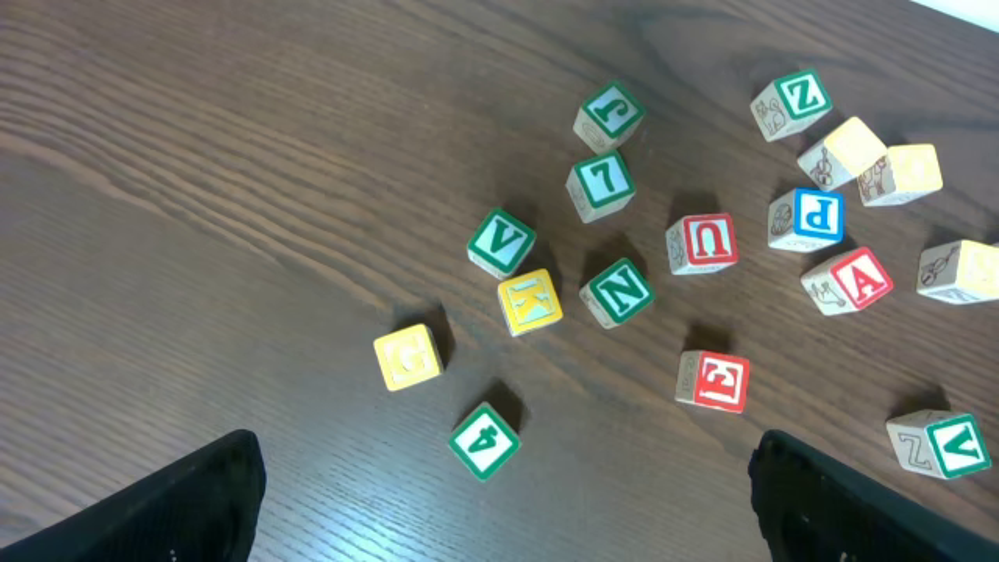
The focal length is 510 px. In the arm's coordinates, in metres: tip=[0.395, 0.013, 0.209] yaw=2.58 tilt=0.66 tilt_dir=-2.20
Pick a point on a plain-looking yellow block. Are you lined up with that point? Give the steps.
Plain-looking yellow block: pixel (403, 348)
Going straight down, the gripper lands at: (483, 410)
Offset right in the picture ≈ -0.045 m
Offset up in the picture ≈ 0.032 m
Picture right, in the arm's axes = (cos(yaw), sin(yaw)) = (cos(2.58), sin(2.58)) = (-0.846, 0.533)
Picture up, in the arm's axes = (-sin(yaw), cos(yaw)) = (-0.533, -0.846)
Move = offset right × picture right + offset up × picture up = -0.045 × (-0.846, 0.533) + 0.032 × (-0.533, -0.846) = (0.021, -0.051) m
Target = tip + move = (0.395, 0.013) + (0.021, -0.051) = (0.416, -0.038) m
Distance to move = √(0.021² + (-0.051)²) = 0.055 m
Lined up (within 0.02 m)? 0.055 ≥ 0.02, so no
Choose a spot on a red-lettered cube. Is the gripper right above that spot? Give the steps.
Red-lettered cube: pixel (712, 381)
Going straight down, the gripper lands at: (483, 410)
Offset right in the picture ≈ 0.127 m
Offset up in the picture ≈ 0.015 m
Picture right, in the arm's axes = (cos(yaw), sin(yaw)) = (cos(2.58), sin(2.58)) = (-0.846, 0.533)
Picture up, in the arm's axes = (-sin(yaw), cos(yaw)) = (-0.533, -0.846)
Move = offset right × picture right + offset up × picture up = 0.127 × (-0.846, 0.533) + 0.015 × (-0.533, -0.846) = (-0.115, 0.055) m
Target = tip + move = (0.395, 0.013) + (-0.115, 0.055) = (0.280, 0.068) m
Distance to move = √((-0.115)² + 0.055²) = 0.127 m
Lined up (within 0.02 m)? 0.127 ≥ 0.02, so no
